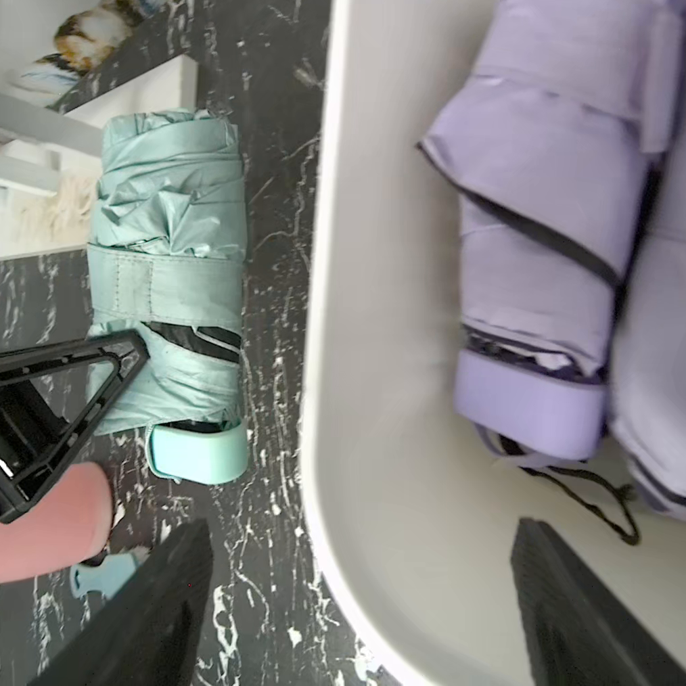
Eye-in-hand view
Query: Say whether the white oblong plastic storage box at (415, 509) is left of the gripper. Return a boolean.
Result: False
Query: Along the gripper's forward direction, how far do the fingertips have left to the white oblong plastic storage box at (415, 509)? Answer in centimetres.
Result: 4.3
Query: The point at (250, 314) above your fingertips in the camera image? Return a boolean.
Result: True
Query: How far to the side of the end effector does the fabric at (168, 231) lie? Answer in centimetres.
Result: left by 9.3
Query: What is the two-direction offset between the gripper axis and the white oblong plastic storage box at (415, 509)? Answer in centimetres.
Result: right by 1.7, then down by 4.3
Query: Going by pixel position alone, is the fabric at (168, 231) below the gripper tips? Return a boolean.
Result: False
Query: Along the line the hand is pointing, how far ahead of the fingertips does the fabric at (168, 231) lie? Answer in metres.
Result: 0.139
